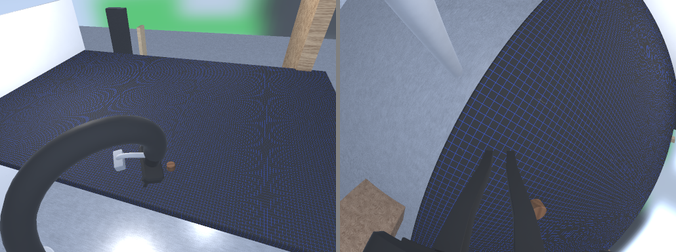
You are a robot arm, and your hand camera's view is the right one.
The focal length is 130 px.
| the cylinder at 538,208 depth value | 166mm |
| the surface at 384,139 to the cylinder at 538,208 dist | 1222mm |
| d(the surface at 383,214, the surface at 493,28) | 1800mm |
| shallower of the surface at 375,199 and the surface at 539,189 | The surface at 539,189 |
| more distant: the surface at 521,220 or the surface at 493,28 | The surface at 493,28 |
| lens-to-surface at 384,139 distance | 773mm |
